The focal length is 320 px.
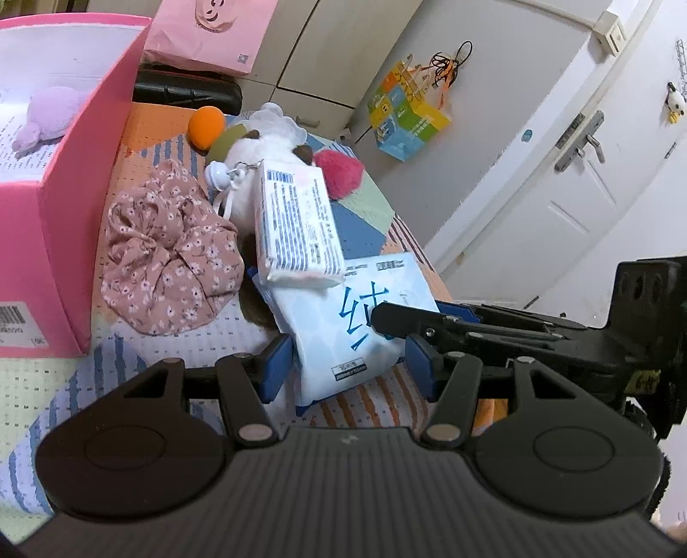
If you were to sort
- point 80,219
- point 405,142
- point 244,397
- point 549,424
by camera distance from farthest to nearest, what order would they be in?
point 405,142 → point 80,219 → point 244,397 → point 549,424

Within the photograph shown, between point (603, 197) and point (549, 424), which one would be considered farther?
point (603, 197)

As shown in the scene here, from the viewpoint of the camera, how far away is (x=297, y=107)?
1063mm

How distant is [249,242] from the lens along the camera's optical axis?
0.195 m

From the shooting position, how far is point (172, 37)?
56.8cm

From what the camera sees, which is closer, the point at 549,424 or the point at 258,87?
the point at 549,424

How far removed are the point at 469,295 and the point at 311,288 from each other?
109.0cm

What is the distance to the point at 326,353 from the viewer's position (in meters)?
0.161

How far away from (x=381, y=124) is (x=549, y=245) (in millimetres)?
754

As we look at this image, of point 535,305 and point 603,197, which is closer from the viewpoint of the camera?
point 603,197

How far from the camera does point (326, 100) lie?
3.557ft

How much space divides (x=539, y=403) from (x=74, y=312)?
0.551 feet

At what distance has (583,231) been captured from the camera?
104.5cm

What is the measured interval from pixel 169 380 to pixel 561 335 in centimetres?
18.7

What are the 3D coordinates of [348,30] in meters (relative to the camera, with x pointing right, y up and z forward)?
(0.007, 0.794, 0.871)

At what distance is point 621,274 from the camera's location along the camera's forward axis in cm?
15.9

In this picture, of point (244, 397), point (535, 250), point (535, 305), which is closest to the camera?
point (244, 397)

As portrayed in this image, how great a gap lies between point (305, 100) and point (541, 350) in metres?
1.157

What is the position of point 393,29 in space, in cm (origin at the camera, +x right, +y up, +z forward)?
(17.1, 85.1, 92.1)

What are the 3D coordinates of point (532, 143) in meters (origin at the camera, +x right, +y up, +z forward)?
(0.460, 0.302, 0.658)

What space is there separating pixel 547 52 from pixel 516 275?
846 millimetres

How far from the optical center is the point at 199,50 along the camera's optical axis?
62.5 centimetres

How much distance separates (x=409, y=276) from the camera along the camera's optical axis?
21.7cm
